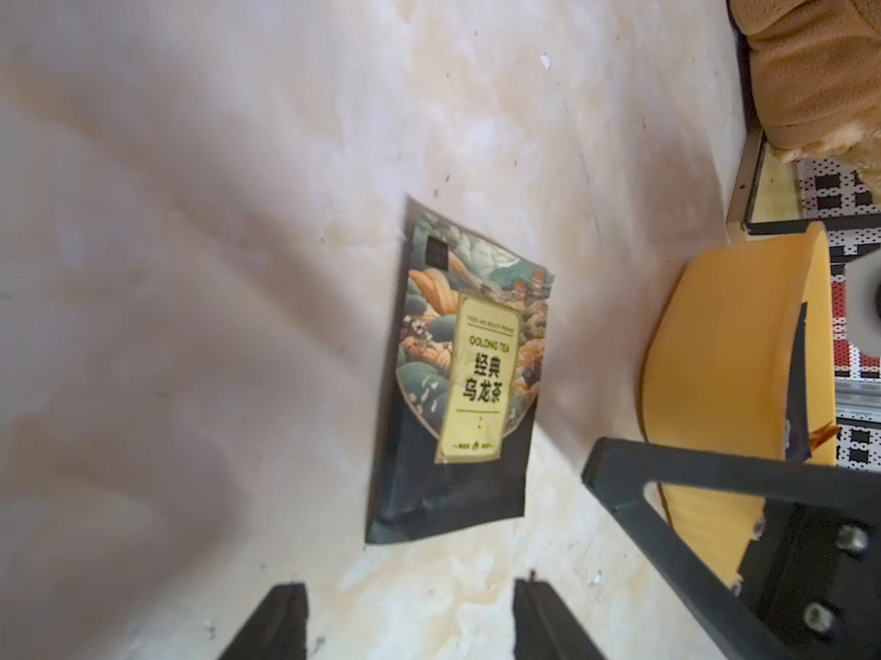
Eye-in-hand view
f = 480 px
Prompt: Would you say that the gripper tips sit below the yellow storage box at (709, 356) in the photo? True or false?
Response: true

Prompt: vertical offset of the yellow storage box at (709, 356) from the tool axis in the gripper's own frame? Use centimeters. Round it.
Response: down 3 centimeters

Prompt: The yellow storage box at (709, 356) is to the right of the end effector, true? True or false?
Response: true

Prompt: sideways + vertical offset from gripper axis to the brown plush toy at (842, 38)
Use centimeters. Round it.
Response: right 28 centimeters and up 11 centimeters

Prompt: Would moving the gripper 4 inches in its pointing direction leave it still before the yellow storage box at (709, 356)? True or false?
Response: true

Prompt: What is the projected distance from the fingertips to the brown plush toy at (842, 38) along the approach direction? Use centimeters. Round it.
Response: 29 centimeters

